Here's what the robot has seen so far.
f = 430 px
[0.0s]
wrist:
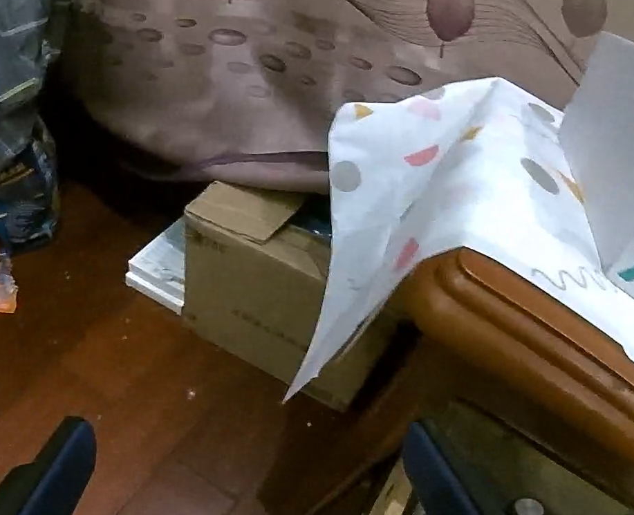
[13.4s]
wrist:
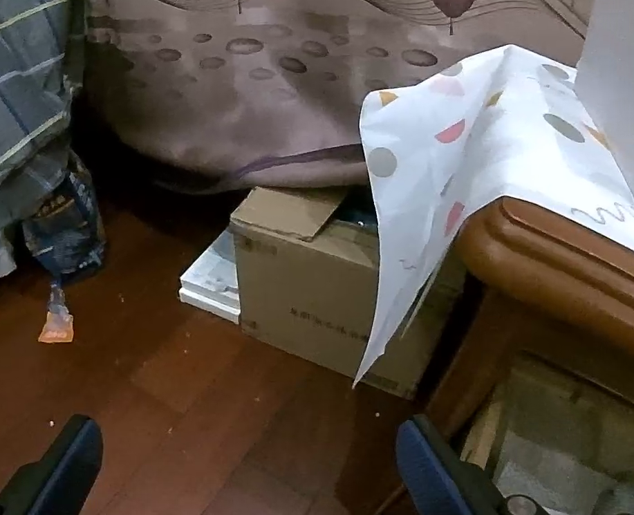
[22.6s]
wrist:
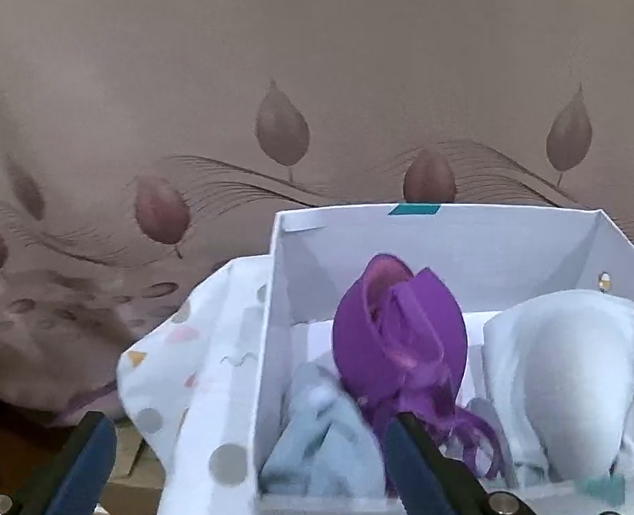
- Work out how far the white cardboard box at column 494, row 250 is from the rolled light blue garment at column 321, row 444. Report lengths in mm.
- 253 millimeters
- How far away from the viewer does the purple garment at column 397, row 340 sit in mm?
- 215 millimeters
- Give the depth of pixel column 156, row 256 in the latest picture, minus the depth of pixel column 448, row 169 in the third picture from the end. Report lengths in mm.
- 227 millimeters
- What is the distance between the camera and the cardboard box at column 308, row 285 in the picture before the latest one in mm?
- 562 millimeters
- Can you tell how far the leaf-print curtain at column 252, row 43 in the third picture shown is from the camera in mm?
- 346 millimeters
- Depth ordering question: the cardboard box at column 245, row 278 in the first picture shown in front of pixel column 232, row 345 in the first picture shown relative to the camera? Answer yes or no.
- yes
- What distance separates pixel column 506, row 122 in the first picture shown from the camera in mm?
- 301 millimeters
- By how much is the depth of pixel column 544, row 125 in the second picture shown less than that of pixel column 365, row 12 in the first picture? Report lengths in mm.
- 215 millimeters
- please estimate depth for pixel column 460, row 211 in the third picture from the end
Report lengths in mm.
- 191 millimeters
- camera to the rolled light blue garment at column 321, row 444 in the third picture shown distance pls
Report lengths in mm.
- 164 millimeters
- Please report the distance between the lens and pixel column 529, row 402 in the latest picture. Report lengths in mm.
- 266 millimeters
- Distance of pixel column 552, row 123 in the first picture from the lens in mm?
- 361 millimeters
